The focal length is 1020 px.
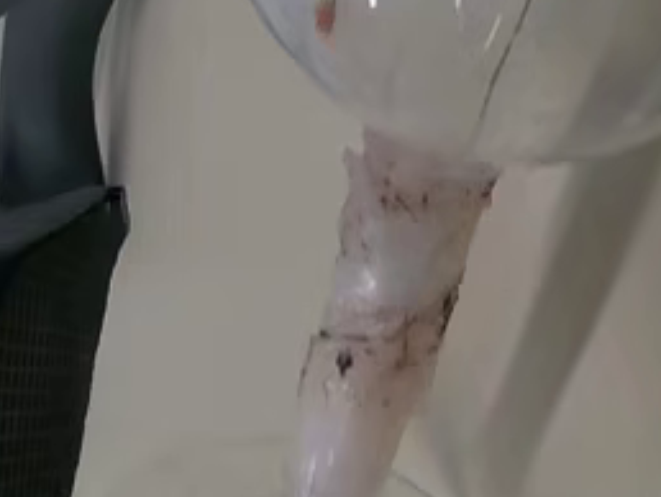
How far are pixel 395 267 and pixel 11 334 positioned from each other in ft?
0.143

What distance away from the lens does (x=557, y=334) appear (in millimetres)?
150

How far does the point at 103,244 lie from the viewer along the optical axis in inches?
4.13

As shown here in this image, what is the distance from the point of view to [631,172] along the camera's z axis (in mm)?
131

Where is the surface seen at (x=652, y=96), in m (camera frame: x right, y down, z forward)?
(0.028, -0.013, 0.087)

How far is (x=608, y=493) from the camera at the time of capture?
13.9 centimetres

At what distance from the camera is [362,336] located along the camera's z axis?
11.4cm

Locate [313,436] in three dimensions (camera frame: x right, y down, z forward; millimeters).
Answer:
(-2, 23, 127)

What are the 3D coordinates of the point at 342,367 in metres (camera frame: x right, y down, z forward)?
(0.002, 0.014, 0.118)

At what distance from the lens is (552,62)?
0.084 metres

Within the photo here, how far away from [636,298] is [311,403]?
0.044m

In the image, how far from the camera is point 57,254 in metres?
0.085

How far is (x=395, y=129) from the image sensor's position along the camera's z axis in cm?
9.0

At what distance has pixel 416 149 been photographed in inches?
3.61
